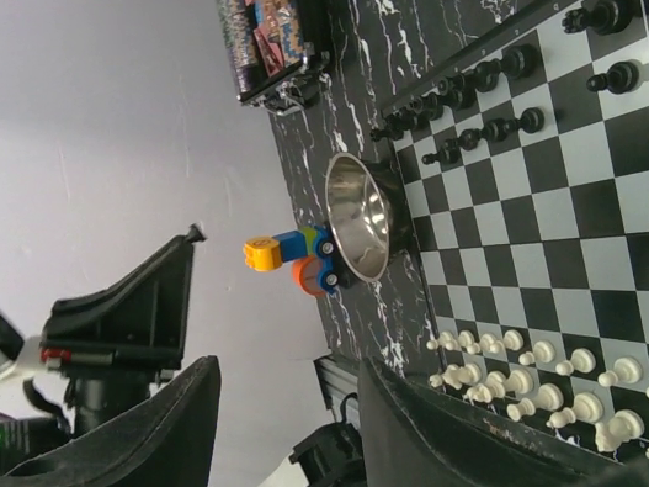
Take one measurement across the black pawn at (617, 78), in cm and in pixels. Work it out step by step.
True span ≈ 2.4 cm
Endpoints: (593, 91), (638, 69)
Span in the image = √((638 − 593)² + (91 − 69)²) = 50 px
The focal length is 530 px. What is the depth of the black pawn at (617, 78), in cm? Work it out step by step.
Distance = focal length × true span / span in the image = 530 × 2.4 / 50 = 25.4 cm
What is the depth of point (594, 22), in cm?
27.2
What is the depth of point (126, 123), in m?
0.828
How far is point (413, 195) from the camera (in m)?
0.487
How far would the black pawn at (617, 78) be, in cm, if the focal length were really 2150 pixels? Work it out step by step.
Distance = focal length × true span / span in the image = 2150 × 2.4 / 50 = 103.2 cm
